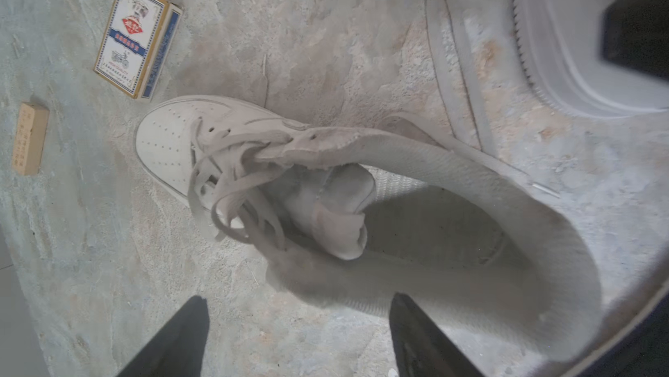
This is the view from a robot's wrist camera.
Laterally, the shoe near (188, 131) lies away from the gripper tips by 7.9 centimetres left.
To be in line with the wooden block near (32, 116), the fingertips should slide 28.5 centimetres left.
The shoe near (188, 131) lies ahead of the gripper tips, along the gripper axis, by 11.5 centimetres.
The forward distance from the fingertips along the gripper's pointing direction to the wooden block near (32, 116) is 21.4 centimetres.
